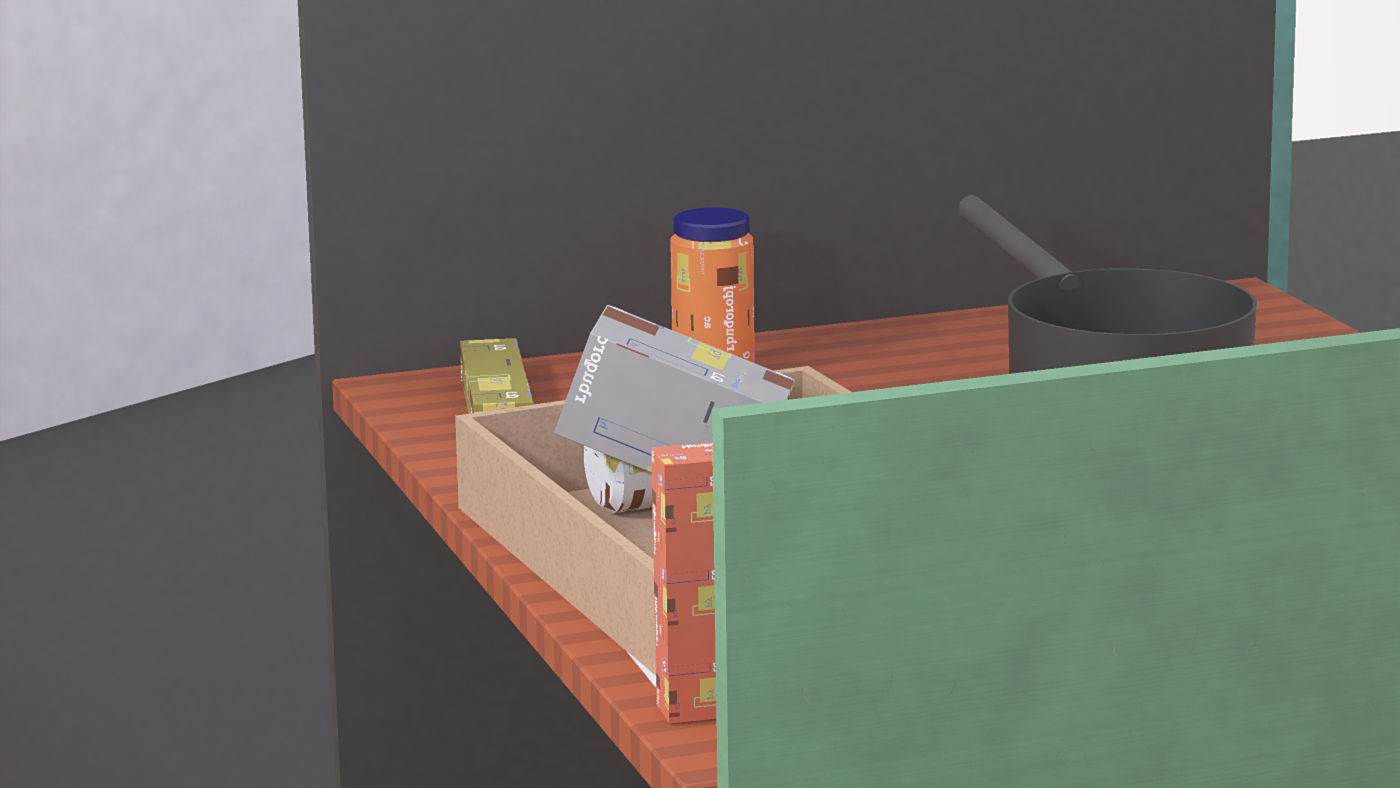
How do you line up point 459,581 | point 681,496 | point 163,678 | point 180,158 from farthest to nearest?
point 180,158 > point 163,678 > point 459,581 > point 681,496

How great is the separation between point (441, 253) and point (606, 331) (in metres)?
0.491

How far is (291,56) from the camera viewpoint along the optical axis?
631.3 centimetres

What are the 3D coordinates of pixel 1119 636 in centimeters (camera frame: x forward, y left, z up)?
(223.3, -25.8, -14.9)

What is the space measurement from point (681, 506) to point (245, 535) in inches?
128.89

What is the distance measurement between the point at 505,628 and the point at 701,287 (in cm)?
40.6

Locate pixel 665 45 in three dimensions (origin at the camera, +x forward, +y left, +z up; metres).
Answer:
(3.175, 0.030, 0.304)

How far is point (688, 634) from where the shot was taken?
7.796 feet

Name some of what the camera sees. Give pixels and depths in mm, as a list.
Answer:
- box (655, 389): 2695 mm

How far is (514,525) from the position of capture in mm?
2704

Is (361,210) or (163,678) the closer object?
(361,210)

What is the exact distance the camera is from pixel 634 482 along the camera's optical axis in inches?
108.64

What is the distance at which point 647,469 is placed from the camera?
2719 mm

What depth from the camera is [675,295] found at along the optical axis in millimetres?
3092

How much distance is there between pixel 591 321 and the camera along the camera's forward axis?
322.3 cm

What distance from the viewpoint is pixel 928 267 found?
10.883 ft

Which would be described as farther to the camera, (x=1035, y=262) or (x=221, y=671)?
(x=221, y=671)

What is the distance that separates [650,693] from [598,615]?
0.429ft
